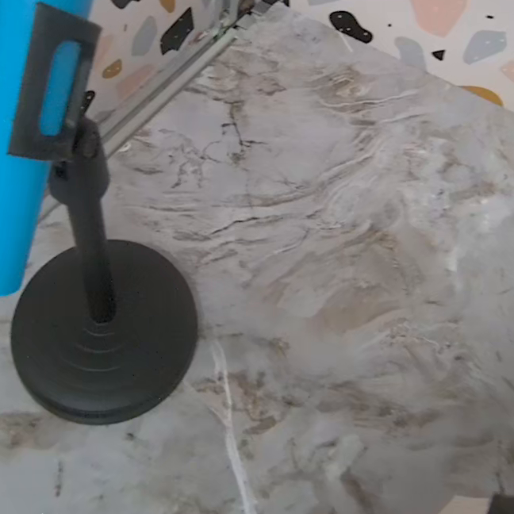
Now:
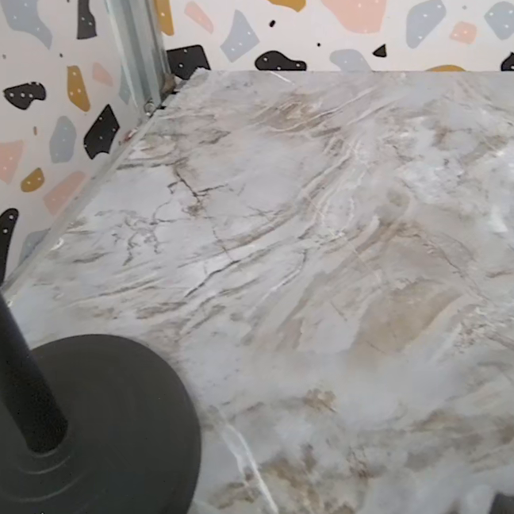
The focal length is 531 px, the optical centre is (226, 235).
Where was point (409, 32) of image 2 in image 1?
[469, 49]
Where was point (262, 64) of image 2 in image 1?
[334, 20]
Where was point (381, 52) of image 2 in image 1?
[439, 55]
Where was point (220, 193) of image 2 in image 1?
[261, 150]
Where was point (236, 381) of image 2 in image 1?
[229, 313]
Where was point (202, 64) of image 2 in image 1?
out of view
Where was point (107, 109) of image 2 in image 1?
[188, 12]
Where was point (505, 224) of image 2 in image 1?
[457, 264]
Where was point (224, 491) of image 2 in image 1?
[202, 381]
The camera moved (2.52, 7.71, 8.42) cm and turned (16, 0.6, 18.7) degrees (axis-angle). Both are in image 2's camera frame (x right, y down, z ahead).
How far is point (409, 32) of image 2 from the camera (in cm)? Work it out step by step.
Match in image 1: (469, 49)
Lens distortion: small, but non-square pixels can throw off triangulation
Depth by eye ≈ 45.3 cm
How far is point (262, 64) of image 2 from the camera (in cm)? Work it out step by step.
Match in image 1: (334, 20)
Lens distortion: small, but non-square pixels can throw off triangulation
Depth by eye ≈ 51.6 cm
